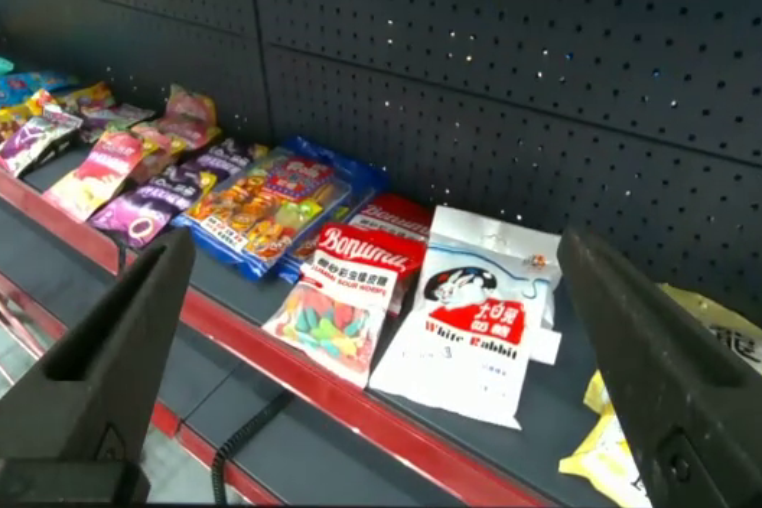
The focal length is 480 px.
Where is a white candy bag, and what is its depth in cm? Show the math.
Location: (472, 334)
Edge pixels: (416, 296), (559, 341)
Size in the image = √((559 − 416)² + (341 − 296)²) = 150 px
Physical size ≈ 14.4 cm
Distance = focal length × physical size / size in the image = 480 × 14.4 / 150 = 46.1 cm
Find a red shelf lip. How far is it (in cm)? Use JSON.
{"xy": [436, 459], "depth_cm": 43.2}
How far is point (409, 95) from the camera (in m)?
0.584
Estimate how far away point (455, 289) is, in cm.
48.7
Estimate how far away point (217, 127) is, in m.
0.826
